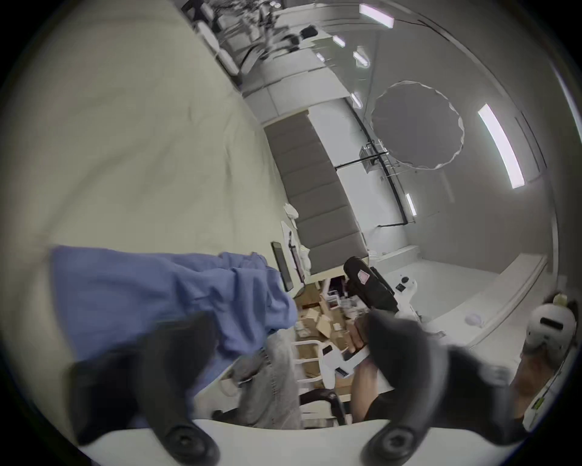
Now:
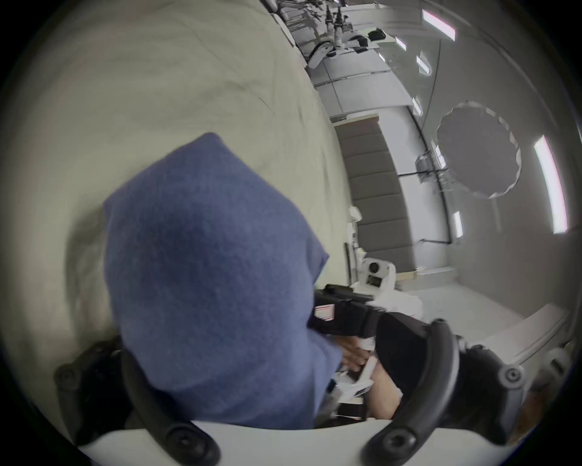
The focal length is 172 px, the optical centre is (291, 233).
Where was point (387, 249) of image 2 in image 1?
[333, 241]
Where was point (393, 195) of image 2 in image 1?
[329, 185]
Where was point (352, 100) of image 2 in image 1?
[287, 101]
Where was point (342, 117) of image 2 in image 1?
[275, 118]
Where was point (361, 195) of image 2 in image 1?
[296, 191]
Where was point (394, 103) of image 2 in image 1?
[330, 98]
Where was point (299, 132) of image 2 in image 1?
[182, 132]
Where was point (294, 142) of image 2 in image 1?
[168, 143]
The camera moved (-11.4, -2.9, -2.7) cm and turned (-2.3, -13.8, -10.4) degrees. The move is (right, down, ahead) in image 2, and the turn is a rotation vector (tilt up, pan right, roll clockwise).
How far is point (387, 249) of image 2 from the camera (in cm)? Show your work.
Match in image 1: (333, 241)
Lens distortion: too large to triangulate
Depth by eye ~ 90.9 cm
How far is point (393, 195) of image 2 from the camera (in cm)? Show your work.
Match in image 1: (329, 185)
Lens distortion: too large to triangulate
Depth by eye ~ 92.2 cm
